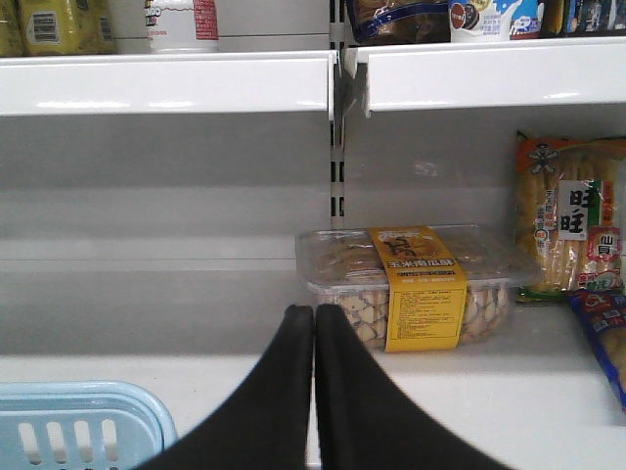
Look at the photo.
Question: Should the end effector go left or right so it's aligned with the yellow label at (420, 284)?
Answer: Right.

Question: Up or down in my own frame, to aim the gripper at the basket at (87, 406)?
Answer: Down.

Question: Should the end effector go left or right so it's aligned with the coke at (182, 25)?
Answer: Left.

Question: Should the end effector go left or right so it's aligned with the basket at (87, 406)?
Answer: Left.

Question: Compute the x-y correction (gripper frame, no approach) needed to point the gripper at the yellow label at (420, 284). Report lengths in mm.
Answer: Right 104 millimeters / down 145 millimeters.

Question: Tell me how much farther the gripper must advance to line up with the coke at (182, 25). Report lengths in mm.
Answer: About 271 millimeters.

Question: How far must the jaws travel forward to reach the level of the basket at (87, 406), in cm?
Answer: About 14.5 centimeters.

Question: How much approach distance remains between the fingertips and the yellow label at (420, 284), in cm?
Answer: About 29.7 centimeters.

